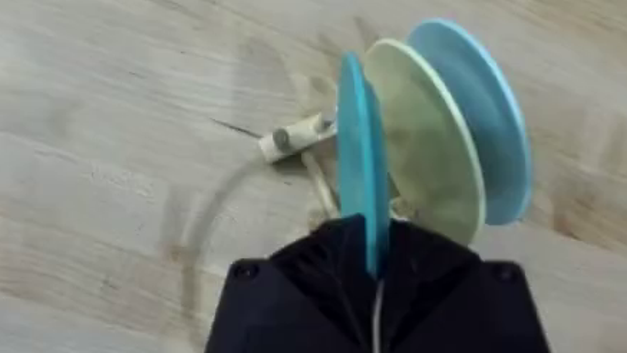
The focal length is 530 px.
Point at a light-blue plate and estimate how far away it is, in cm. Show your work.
Position in the image: (452, 50)
Opposite edges: (440, 19), (523, 212)
Apparent size = √((523 − 440)² + (212 − 19)²) = 210 px
Real size ≈ 9.9 cm
Depth = focal length × real size ÷ apparent size = 530 × 9.9 ÷ 210 = 25.0 cm
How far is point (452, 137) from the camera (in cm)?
23.2
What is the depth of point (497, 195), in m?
0.25
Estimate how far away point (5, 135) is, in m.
0.31
